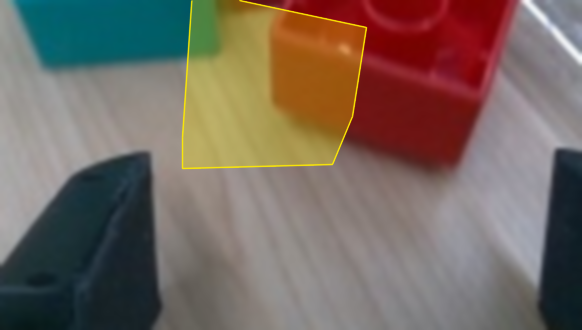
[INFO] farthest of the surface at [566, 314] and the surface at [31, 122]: The surface at [31, 122]
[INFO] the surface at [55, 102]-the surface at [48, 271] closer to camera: The surface at [48, 271]
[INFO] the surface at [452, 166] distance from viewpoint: 11.8 cm
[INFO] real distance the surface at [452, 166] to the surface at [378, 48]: 2.4 cm
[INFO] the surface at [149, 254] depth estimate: 8.9 cm
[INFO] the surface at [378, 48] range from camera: 10.8 cm
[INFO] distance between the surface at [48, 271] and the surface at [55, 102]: 6.5 cm
